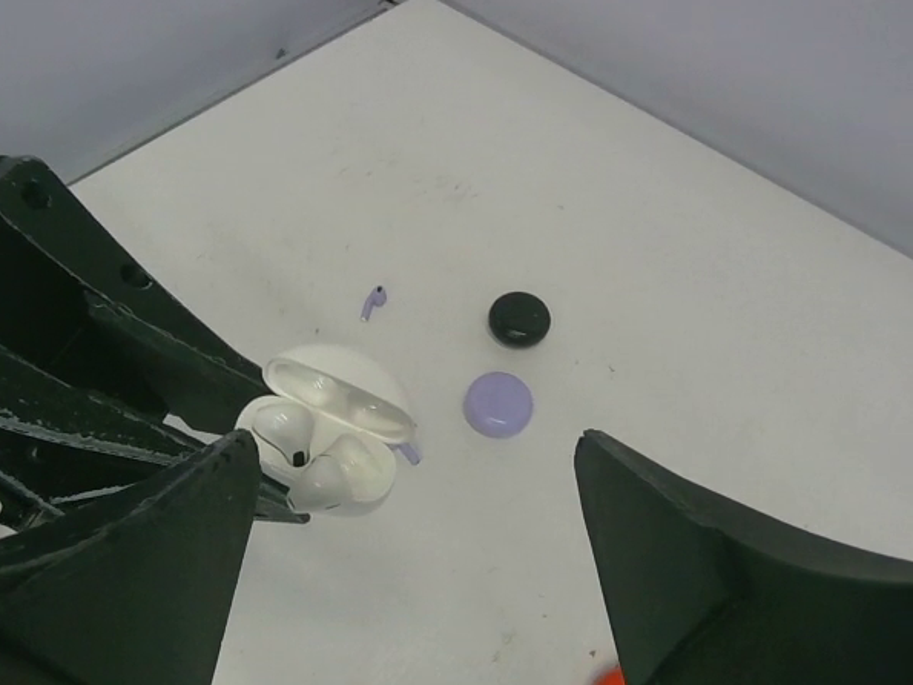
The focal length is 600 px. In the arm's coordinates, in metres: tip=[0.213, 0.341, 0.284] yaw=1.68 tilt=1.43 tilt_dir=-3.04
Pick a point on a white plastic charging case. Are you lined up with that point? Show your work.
White plastic charging case: at (352, 398)
Where the gripper would land if it went straight down: (418, 621)
Offset right in the picture ≈ -0.019 m
Offset up in the picture ≈ 0.020 m
Picture right, in the arm's axes = (cos(yaw), sin(yaw)) = (cos(1.68), sin(1.68)) = (-0.109, 0.994)
Picture up, in the arm's axes = (-sin(yaw), cos(yaw)) = (-0.994, -0.109)
Move = offset right * picture right + offset up * picture up = -0.019 * (-0.109, 0.994) + 0.020 * (-0.994, -0.109) = (-0.018, -0.021) m
Goal = tip + move = (0.213, 0.341) + (-0.018, -0.021) = (0.195, 0.320) m
Length of the move = sqrt((-0.018)^2 + (-0.021)^2) = 0.028 m
Lined up (within 0.02 m)? 0.028 >= 0.02, so no
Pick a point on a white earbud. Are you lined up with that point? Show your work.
White earbud: at (284, 426)
Where the gripper would land if it went straight down: (418, 621)
Offset right in the picture ≈ -0.037 m
Offset up in the picture ≈ 0.010 m
Picture right, in the arm's axes = (cos(yaw), sin(yaw)) = (cos(1.68), sin(1.68)) = (-0.109, 0.994)
Picture up, in the arm's axes = (-sin(yaw), cos(yaw)) = (-0.994, -0.109)
Move = offset right * picture right + offset up * picture up = -0.037 * (-0.109, 0.994) + 0.010 * (-0.994, -0.109) = (-0.006, -0.038) m
Goal = tip + move = (0.213, 0.341) + (-0.006, -0.038) = (0.207, 0.303) m
Length of the move = sqrt((-0.006)^2 + (-0.038)^2) = 0.038 m
Lined up (within 0.02 m)? 0.038 >= 0.02, so no
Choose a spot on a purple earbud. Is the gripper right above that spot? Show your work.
Purple earbud: at (376, 300)
Where the gripper would land if it went straight down: (418, 621)
Offset right in the picture ≈ -0.034 m
Offset up in the picture ≈ 0.245 m
Picture right, in the arm's axes = (cos(yaw), sin(yaw)) = (cos(1.68), sin(1.68)) = (-0.109, 0.994)
Picture up, in the arm's axes = (-sin(yaw), cos(yaw)) = (-0.994, -0.109)
Move = offset right * picture right + offset up * picture up = -0.034 * (-0.109, 0.994) + 0.245 * (-0.994, -0.109) = (-0.240, -0.061) m
Goal = tip + move = (0.213, 0.341) + (-0.240, -0.061) = (-0.027, 0.280) m
Length of the move = sqrt((-0.240)^2 + (-0.061)^2) = 0.248 m
Lined up (within 0.02 m)? 0.248 >= 0.02, so no
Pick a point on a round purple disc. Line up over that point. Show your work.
Round purple disc: at (499, 406)
Where the gripper would land if it went straight down: (418, 621)
Offset right in the picture ≈ 0.058 m
Offset up in the picture ≈ 0.143 m
Picture right, in the arm's axes = (cos(yaw), sin(yaw)) = (cos(1.68), sin(1.68)) = (-0.109, 0.994)
Picture up, in the arm's axes = (-sin(yaw), cos(yaw)) = (-0.994, -0.109)
Move = offset right * picture right + offset up * picture up = 0.058 * (-0.109, 0.994) + 0.143 * (-0.994, -0.109) = (-0.148, 0.042) m
Goal = tip + move = (0.213, 0.341) + (-0.148, 0.042) = (0.065, 0.383) m
Length of the move = sqrt((-0.148)^2 + 0.042^2) = 0.154 m
Already lined up (within 0.02 m)? 0.154 >= 0.02, so no
